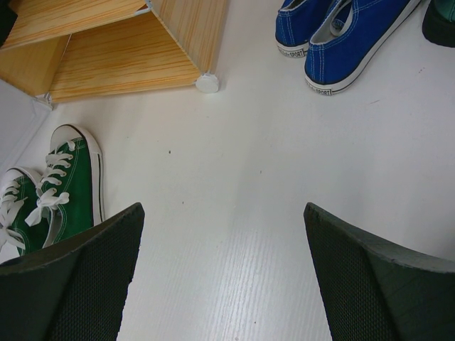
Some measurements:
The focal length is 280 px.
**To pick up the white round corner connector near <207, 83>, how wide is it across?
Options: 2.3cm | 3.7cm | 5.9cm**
3.7cm

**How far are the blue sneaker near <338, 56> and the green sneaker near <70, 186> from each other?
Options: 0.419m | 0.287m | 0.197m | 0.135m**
0.419m

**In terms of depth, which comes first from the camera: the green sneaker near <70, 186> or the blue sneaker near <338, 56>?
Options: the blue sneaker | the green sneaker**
the blue sneaker

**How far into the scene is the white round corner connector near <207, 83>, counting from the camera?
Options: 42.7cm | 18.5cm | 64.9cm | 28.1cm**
42.7cm

